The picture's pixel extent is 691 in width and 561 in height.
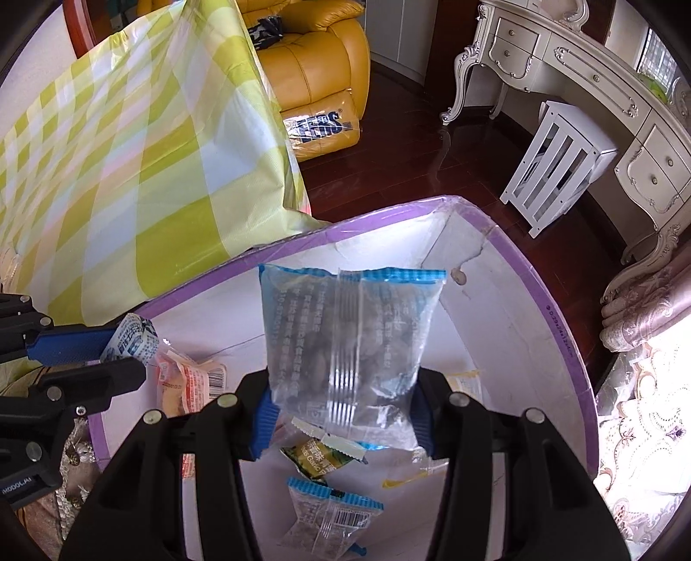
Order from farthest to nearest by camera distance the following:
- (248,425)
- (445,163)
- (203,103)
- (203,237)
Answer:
(445,163)
(203,103)
(203,237)
(248,425)

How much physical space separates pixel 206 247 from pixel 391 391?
0.113 m

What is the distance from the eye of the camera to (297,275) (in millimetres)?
96

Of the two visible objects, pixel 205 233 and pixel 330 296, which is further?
pixel 205 233

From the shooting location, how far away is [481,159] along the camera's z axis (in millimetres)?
1048

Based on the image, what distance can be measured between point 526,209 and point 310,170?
854 mm

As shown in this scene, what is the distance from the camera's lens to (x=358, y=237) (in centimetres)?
16.5

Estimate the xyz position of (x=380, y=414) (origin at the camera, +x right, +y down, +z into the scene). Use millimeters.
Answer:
(12, 44, 82)

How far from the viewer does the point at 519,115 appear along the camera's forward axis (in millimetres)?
1069

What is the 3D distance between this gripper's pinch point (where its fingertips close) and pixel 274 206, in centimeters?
8.6

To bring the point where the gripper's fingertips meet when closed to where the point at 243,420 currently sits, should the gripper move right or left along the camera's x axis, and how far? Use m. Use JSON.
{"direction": "left", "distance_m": 0.032}

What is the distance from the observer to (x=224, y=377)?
0.201 m

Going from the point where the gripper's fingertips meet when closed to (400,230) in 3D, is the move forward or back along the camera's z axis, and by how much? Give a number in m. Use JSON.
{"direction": "forward", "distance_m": 0.047}

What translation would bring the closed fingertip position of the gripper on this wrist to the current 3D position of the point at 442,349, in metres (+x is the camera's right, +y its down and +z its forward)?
(0.092, 0.026, 0.107)

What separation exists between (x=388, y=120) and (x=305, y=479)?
4.596 feet

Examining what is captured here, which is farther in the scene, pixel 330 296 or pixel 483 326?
pixel 483 326

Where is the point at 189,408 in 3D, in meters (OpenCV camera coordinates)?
(-0.111, 0.089, 0.152)

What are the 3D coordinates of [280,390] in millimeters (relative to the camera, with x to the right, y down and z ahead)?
(-22, 36, 83)

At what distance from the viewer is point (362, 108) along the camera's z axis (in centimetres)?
88.7

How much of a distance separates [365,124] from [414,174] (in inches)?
15.91

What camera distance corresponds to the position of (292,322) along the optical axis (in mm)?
88

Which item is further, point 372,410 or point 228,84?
point 228,84

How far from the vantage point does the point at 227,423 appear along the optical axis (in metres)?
0.066

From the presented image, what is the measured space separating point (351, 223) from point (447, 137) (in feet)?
4.213

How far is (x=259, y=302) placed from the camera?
0.191 metres

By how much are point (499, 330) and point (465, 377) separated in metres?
0.047

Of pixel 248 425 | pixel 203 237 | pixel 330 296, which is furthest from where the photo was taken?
pixel 203 237
